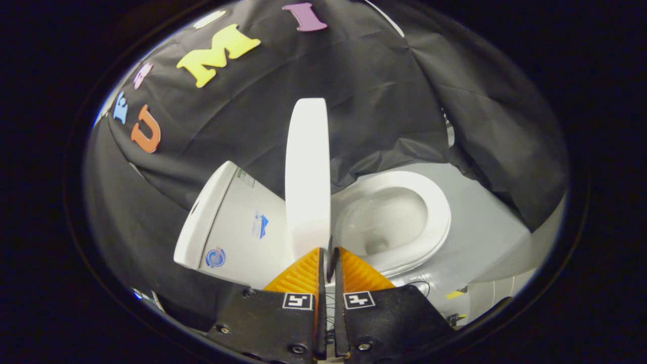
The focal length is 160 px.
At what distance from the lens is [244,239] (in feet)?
1.117

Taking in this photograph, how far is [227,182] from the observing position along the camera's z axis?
38.7 centimetres

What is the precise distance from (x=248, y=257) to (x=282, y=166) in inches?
30.09

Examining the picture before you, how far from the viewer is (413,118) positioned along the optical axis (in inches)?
31.49

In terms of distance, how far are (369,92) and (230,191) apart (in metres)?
0.857

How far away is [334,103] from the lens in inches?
30.78

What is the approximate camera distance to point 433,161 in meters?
0.921

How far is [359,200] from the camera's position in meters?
0.481

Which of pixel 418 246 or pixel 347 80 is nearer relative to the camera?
pixel 418 246

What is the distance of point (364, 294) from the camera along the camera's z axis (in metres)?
0.064

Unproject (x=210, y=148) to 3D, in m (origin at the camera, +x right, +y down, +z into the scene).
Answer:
(-0.680, -0.236, 0.738)

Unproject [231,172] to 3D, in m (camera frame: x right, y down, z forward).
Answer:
(-0.286, -0.038, 0.422)

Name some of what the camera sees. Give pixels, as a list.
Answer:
- single toilet lid [307, 172]

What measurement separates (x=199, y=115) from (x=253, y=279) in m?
0.900

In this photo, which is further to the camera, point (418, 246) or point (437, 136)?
point (437, 136)

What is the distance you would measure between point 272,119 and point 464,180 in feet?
3.753

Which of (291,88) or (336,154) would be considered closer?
(291,88)

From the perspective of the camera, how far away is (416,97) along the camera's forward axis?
67.2cm
